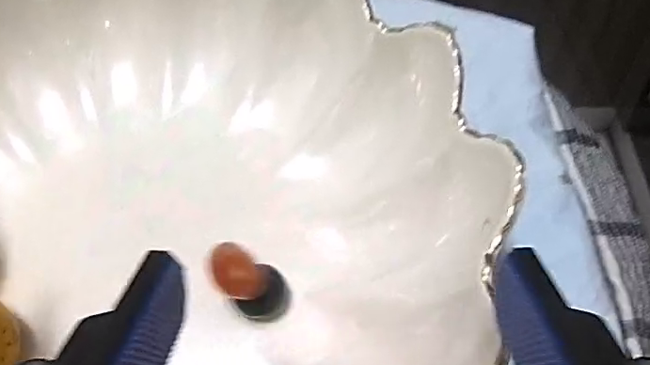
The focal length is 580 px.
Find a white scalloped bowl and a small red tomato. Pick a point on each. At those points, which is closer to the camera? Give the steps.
White scalloped bowl: at (201, 100), depth ≈ 27.6 cm
Small red tomato: at (238, 278), depth ≈ 19.9 cm
Compare the depths: 19.9 < 27.6
Answer: small red tomato
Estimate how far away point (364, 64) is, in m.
0.243
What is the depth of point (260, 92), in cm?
27.0
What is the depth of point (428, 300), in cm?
18.4
